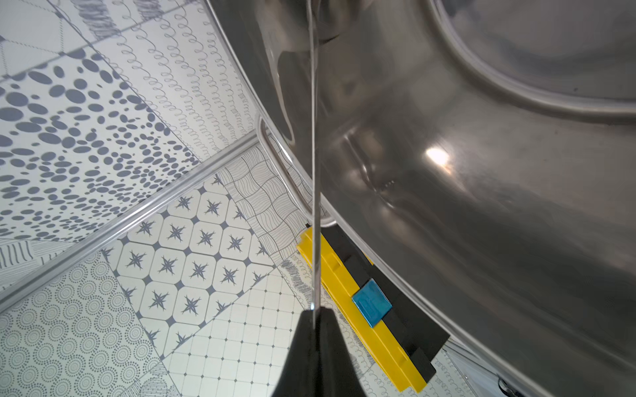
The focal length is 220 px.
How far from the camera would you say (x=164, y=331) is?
0.558 m

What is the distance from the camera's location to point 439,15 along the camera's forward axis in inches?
7.04

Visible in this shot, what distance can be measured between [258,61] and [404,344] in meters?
0.500

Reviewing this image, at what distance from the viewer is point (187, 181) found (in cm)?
62.6

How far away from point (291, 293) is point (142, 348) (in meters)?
0.378

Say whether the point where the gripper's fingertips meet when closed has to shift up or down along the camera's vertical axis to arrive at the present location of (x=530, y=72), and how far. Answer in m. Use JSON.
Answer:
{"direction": "up", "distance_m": 0.130}

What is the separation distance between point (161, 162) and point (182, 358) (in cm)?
45.2

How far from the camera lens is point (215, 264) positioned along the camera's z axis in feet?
1.997

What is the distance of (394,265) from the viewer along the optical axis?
120 millimetres

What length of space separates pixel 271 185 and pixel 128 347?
0.513 m

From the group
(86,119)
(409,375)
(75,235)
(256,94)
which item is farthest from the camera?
(75,235)

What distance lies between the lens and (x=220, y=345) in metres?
0.568

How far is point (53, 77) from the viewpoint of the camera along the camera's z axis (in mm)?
267

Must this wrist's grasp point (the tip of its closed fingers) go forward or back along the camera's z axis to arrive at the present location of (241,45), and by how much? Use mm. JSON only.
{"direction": "forward", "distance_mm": 38}

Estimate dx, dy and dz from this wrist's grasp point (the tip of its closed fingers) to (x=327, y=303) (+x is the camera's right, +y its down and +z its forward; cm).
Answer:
(3.6, 23.6, 52.9)

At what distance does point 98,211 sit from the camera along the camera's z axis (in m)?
0.512

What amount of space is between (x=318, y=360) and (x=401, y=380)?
19.38 inches

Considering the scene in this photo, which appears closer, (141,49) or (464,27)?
(464,27)

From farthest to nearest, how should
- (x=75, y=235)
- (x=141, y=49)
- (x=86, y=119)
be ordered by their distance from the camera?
1. (x=75, y=235)
2. (x=86, y=119)
3. (x=141, y=49)

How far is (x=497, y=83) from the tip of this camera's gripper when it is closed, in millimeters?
210

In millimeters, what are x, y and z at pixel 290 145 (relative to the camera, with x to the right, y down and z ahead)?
(-16, -31, 149)

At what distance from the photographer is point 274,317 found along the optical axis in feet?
1.970

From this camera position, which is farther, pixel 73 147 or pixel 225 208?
pixel 225 208

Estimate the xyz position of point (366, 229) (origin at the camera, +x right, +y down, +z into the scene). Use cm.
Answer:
(3.2, 2.0, 13.5)

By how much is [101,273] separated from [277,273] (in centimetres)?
44.5

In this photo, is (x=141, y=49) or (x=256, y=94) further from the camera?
(x=141, y=49)

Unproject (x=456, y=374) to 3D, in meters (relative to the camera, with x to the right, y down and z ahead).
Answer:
(0.406, 0.483, 0.635)
